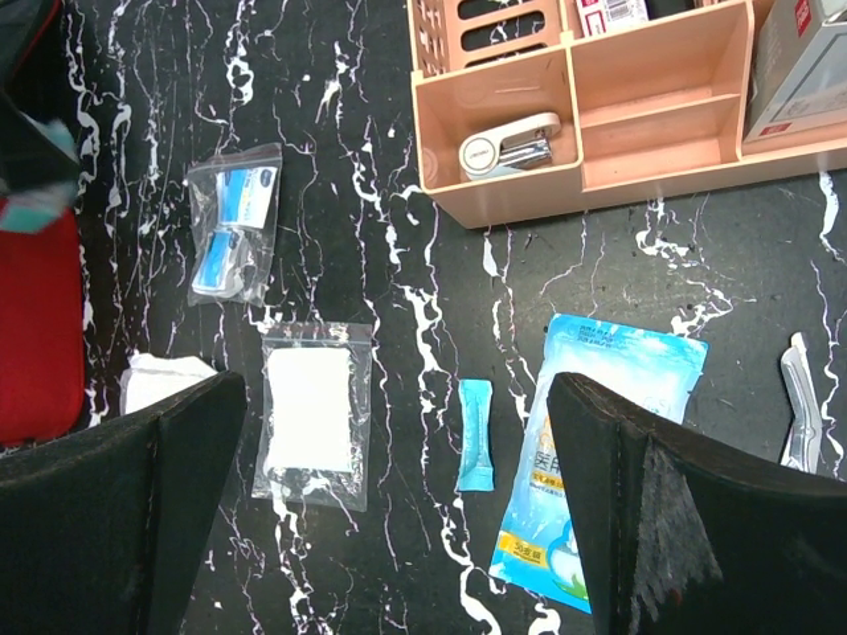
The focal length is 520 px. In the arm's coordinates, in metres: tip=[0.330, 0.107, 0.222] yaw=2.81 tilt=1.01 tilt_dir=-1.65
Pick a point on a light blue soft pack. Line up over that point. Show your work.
Light blue soft pack: pixel (474, 390)
Where the gripper would land: (517, 371)
Error right in the image: about -0.028 m
Error up in the image: about -0.013 m
Image right, in the arm's axes = (cos(yaw), sin(yaw)) = (cos(2.81), sin(2.81)) = (-0.946, 0.326)
Image up, in the arm's axes = (-sin(yaw), cos(yaw)) = (-0.326, -0.946)
Move = error right * image right + error up * image up = -0.028 * (-0.946, 0.326) + (-0.013) * (-0.326, -0.946) = (0.031, 0.003) m
Target = tip + move = (0.330, 0.107) + (0.031, 0.003) = (0.361, 0.110) m
Distance to move = sqrt(0.031^2 + 0.003^2) = 0.031 m
Lined up already (within 0.02 m)? 0.031 >= 0.02, so no
